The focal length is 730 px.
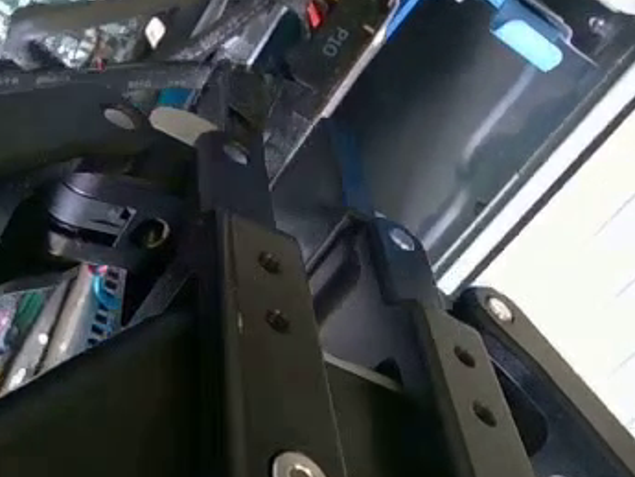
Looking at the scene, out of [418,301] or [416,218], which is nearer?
[418,301]

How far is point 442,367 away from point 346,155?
64 mm

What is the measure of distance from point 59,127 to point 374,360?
0.053 meters

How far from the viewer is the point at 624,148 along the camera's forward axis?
1.185 feet

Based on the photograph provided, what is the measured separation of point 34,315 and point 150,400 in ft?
0.852

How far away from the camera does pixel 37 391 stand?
6.8 centimetres

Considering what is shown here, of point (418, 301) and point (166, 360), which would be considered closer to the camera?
point (166, 360)

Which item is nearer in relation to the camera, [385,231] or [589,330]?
[385,231]

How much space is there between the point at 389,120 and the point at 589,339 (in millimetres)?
234

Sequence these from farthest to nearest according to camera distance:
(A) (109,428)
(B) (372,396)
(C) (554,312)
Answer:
(C) (554,312) → (B) (372,396) → (A) (109,428)

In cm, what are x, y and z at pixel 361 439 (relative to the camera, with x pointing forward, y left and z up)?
(8.4, -0.5, -2.2)

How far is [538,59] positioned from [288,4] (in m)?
0.057

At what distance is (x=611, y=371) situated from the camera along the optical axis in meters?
0.447

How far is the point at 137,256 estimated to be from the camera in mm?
105

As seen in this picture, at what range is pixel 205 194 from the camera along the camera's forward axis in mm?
103

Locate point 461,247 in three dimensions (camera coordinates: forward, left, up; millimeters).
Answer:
(189, -36, -2)

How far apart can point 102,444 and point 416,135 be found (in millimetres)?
188

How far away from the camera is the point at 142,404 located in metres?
0.073

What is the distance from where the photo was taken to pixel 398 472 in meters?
0.083

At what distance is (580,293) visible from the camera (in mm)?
411

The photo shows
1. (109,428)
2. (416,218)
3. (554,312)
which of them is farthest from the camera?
(554,312)

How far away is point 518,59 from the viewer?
0.211m

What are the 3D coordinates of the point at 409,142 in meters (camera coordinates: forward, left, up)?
(0.242, -0.030, 0.032)
